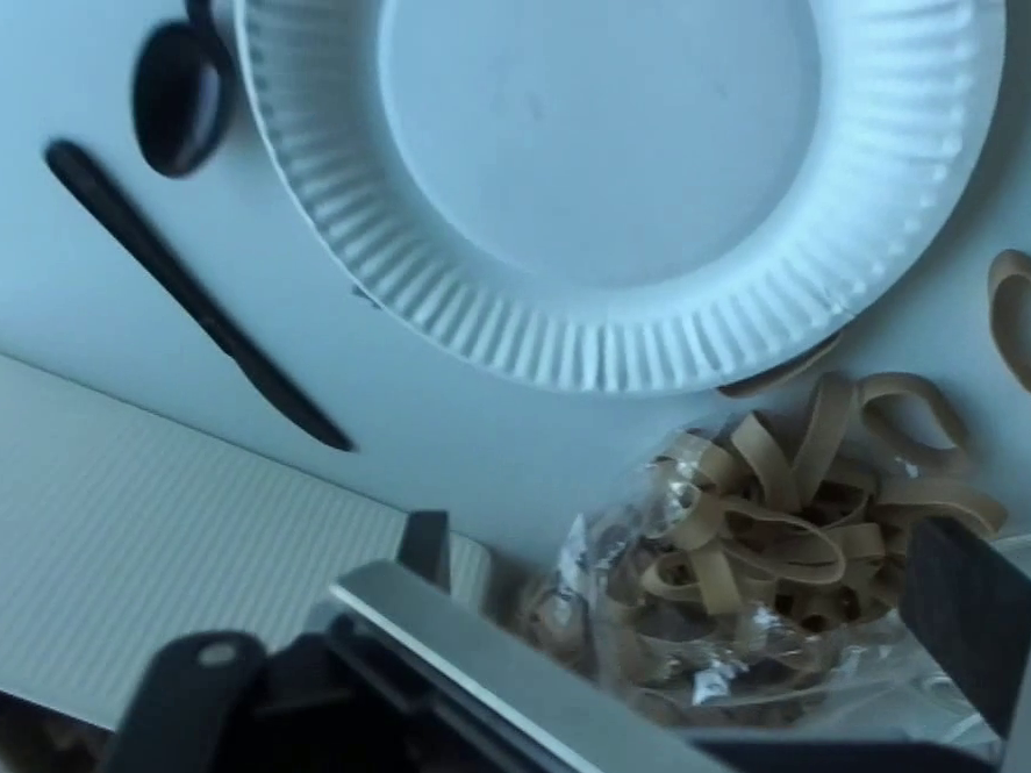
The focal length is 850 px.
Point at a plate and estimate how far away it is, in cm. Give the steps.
Position in the image: (603, 140)
Endpoints: (292, 198), (959, 198)
Size in the image = 959 - 292 = 667 px
Physical size ≈ 21.6 cm
Depth = focal length · physical size / size in the image = 850 · 21.6 / 667 = 27.5 cm
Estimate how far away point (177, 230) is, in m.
0.357
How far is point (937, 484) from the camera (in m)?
0.348
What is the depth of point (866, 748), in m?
0.093
